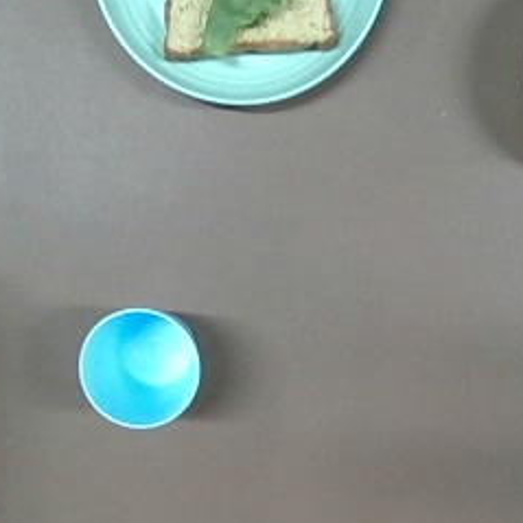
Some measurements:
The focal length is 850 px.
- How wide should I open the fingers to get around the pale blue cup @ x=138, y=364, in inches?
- Around 3.3 inches, I'd say.
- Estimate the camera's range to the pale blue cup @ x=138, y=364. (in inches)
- The pale blue cup @ x=138, y=364 sits about 24.1 inches away.
